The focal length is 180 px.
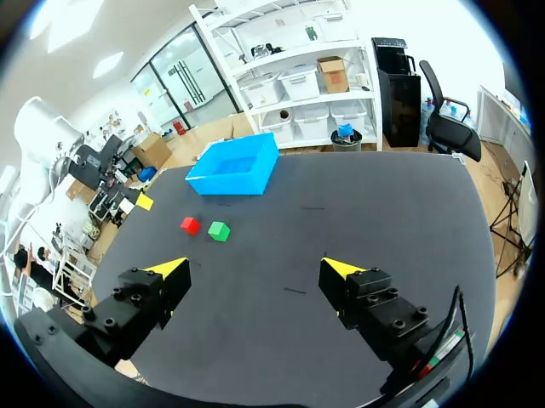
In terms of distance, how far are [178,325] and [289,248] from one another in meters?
0.269

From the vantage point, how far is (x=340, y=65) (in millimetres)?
903

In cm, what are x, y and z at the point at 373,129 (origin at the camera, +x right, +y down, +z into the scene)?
(96.4, -60.2, 126.9)

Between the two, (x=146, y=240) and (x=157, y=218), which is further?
(x=157, y=218)

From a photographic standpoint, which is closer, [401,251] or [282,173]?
[401,251]

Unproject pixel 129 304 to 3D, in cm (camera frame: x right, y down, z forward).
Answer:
(-5.4, 4.3, 4.9)

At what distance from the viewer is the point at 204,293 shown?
29.5cm

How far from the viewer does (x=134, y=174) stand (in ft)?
10.507

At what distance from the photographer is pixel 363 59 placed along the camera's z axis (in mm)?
1045

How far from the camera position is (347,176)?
0.356 meters

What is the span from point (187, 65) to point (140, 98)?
2.002 meters

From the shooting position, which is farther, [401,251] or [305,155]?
[305,155]

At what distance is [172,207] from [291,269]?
438 mm

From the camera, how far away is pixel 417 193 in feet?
0.831

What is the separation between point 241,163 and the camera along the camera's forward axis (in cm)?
54.1

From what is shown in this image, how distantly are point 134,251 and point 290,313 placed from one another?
0.525 meters

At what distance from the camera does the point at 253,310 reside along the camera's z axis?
24.6cm

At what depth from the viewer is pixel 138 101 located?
3.508 m

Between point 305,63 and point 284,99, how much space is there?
52.3 centimetres

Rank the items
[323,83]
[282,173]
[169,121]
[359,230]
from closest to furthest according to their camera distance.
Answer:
[359,230]
[282,173]
[323,83]
[169,121]

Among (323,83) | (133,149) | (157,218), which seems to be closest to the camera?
(157,218)

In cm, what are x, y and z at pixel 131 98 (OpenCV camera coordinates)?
(-355.3, -273.8, 334.0)
